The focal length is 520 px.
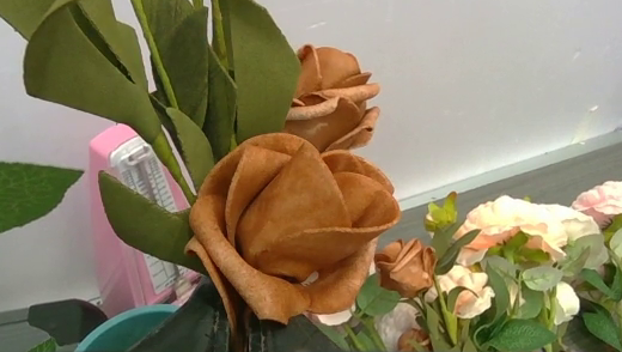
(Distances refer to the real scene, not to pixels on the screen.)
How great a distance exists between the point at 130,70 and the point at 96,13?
11 millimetres

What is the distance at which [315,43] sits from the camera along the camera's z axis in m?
0.445

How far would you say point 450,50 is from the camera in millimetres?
519

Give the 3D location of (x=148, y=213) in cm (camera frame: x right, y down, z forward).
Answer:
(-3.5, 0.8, 10.7)

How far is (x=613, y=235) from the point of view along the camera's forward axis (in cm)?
47.6

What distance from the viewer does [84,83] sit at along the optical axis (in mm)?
91

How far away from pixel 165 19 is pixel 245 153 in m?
0.033

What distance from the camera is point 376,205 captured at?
10.4 centimetres

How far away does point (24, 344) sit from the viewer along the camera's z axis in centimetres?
32.3

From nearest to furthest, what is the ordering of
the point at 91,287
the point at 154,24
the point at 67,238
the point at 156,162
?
1. the point at 154,24
2. the point at 156,162
3. the point at 67,238
4. the point at 91,287

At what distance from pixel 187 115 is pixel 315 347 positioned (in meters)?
0.054

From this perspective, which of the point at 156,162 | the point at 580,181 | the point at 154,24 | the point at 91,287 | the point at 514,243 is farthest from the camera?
the point at 580,181

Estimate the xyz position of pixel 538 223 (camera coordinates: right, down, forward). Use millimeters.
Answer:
(163, 35, 394)

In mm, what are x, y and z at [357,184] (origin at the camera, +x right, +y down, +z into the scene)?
(9, 2, 105)

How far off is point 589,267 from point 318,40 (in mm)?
287

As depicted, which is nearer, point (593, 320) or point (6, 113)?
point (6, 113)

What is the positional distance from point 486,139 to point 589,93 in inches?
5.67

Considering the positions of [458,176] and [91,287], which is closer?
[91,287]

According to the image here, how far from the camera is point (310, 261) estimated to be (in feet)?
0.334

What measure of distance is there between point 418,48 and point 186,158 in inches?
16.71

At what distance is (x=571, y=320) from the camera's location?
0.463 meters

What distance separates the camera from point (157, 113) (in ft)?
0.341
